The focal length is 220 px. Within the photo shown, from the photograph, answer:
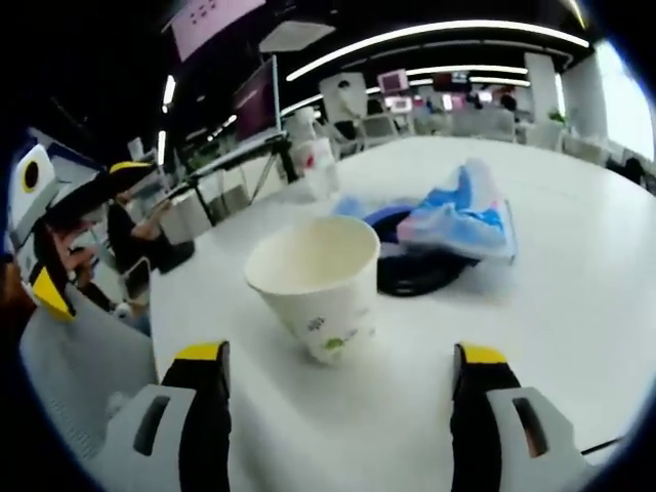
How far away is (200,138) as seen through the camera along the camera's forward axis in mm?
3461

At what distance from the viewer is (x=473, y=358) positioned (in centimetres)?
7.7

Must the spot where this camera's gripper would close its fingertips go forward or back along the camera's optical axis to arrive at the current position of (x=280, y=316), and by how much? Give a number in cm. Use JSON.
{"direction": "back", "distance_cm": 2.4}

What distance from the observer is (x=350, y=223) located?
12.8cm

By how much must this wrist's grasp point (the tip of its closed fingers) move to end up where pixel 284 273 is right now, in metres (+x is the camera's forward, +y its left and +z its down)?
(0.010, 0.046, -0.041)

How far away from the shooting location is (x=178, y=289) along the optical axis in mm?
264

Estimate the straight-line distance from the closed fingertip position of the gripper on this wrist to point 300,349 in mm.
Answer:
50

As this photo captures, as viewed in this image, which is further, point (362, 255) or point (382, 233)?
point (382, 233)

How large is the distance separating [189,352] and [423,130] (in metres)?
4.739

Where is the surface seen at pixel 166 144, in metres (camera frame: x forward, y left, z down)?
(2.992, 3.517, -2.174)

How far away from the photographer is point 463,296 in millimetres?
152

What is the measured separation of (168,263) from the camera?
32.9 centimetres

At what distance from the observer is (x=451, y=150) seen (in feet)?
1.918

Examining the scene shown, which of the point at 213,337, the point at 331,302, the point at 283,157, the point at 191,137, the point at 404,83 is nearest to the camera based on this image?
the point at 331,302

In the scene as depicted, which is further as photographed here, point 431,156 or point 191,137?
point 191,137

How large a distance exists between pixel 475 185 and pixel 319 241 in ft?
0.508

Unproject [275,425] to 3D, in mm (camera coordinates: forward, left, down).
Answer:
(100, 40, 111)

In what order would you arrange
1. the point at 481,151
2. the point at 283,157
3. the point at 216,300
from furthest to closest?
the point at 283,157 > the point at 481,151 > the point at 216,300

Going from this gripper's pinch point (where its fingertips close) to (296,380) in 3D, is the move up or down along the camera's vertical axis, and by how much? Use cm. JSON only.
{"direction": "down", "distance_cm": 3.4}

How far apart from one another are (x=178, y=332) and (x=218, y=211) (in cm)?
168.3

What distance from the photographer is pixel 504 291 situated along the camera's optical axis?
140 mm

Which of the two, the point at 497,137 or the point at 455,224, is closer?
the point at 455,224

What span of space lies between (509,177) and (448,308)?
0.376 m

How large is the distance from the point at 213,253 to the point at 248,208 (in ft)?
0.645

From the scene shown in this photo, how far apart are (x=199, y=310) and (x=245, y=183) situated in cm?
167.1

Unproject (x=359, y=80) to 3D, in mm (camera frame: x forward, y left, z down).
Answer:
(3792, -457, -3827)

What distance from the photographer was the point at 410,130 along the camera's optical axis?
9.929ft
